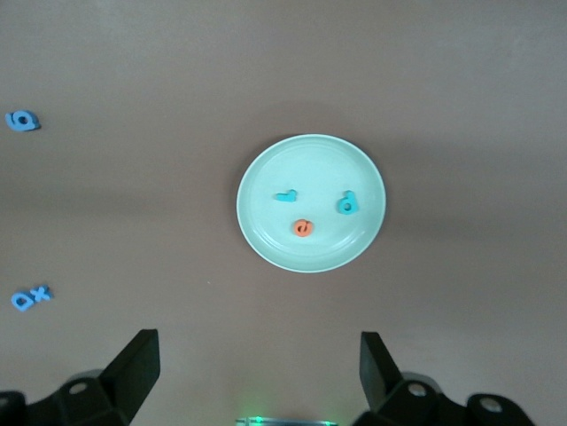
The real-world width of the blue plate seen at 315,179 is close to 19.8 cm.
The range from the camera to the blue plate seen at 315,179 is 46.5 cm.
